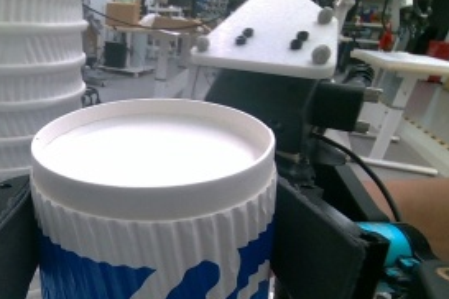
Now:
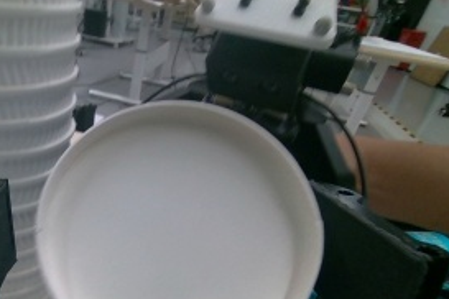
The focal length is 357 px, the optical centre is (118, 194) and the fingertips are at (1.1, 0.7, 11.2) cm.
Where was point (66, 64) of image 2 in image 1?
[71, 111]
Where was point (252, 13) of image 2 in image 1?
[249, 48]
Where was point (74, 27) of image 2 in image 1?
[78, 77]
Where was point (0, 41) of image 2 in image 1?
[8, 98]
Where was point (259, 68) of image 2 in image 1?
[258, 105]
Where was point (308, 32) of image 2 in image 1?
[307, 62]
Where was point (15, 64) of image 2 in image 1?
[23, 117]
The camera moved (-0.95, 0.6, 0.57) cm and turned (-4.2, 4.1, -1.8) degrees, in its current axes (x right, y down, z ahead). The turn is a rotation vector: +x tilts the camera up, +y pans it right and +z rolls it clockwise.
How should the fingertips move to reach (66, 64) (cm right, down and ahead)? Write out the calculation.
Same point in image 1: (71, 111)
Lens distortion: small
With the camera's turn undone = (71, 111) rotated by (4.2, -4.1, 1.8) degrees = (47, 80)
Disparity in x = 47 - 66 = -19 px
Pixels from centre = 47 - 118 = -71 px
Depth = (focal length * move right - pixels from centre * move ahead) / disparity = (357 * (-0.95) - (-71) * 0.57) / (-19) = (-339.15 - (-40.47)) / (-19) = -298.68 / (-19) = 15.7 cm
Right of the camera = (x - centre x) * depth / focal length = (66 - 118) * 15.7 / 357 = -2.3 cm
Down from the camera = (y - centre y) * depth / focal length = (64 - 194) * 15.7 / 357 = -5.7 cm
Offset = (right, down, depth) - fingertips = (-2.3, -5.7, 15.7) - (1.1, 0.7, 11.2) = (-3.4, -6.4, 4.5) cm
Between the fingers? no
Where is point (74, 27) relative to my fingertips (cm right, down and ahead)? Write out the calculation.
Same point in image 1: (78, 77)
Lens distortion: small
With the camera's turn undone = (78, 77) rotated by (4.2, -4.1, 1.8) degrees = (55, 44)
Disparity in x = 55 - 74 = -19 px
Pixels from centre = 55 - 118 = -63 px
Depth = (focal length * move right - pixels from centre * move ahead) / disparity = (357 * (-0.95) - (-63) * 0.57) / (-19) = (-339.15 - (-35.91)) / (-19) = -303.24 / (-19) = 16.0 cm
Right of the camera = (x - centre x) * depth / focal length = (74 - 118) * 16.0 / 357 = -2.0 cm
Down from the camera = (y - centre y) * depth / focal length = (27 - 194) * 16.0 / 357 = -7.5 cm
Offset = (right, down, depth) - fingertips = (-2.0, -7.5, 16.0) - (1.1, 0.7, 11.2) = (-3.1, -8.2, 4.8) cm
Between the fingers? no
